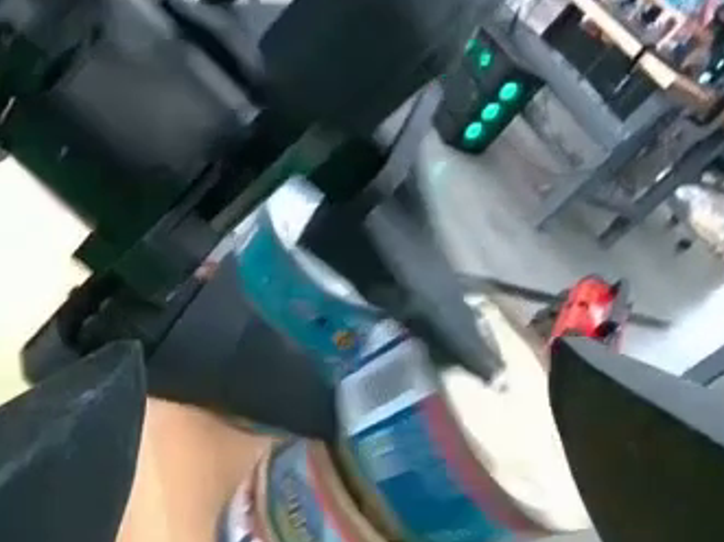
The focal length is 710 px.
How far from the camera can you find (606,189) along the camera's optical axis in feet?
11.228

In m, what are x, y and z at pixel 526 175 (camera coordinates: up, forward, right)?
(0.472, 3.633, 0.793)

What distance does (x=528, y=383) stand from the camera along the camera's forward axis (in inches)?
10.12

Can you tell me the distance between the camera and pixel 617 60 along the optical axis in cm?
322.2

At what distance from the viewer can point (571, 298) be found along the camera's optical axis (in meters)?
2.034

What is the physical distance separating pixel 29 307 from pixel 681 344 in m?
3.300

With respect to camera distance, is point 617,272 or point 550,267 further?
point 617,272

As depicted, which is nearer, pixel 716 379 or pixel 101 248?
pixel 101 248

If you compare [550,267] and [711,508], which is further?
[550,267]

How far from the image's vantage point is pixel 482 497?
21.3cm

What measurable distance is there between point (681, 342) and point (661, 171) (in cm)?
82.7

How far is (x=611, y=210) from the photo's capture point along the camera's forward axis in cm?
355.2

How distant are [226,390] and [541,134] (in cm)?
355.8

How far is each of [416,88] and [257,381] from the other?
11.7cm

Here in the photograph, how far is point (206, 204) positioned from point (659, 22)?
346.5 centimetres

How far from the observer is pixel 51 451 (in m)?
0.072

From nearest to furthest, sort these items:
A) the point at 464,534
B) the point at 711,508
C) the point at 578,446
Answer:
the point at 711,508, the point at 578,446, the point at 464,534

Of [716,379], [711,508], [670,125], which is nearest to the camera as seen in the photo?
[711,508]

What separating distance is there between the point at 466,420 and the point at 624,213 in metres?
3.545

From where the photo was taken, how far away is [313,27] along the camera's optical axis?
13.4 centimetres

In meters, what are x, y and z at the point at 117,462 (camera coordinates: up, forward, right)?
(-0.026, 0.092, -0.033)

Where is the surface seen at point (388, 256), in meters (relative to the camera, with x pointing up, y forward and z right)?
(0.003, 0.168, 0.005)

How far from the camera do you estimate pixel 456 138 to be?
3.410 meters
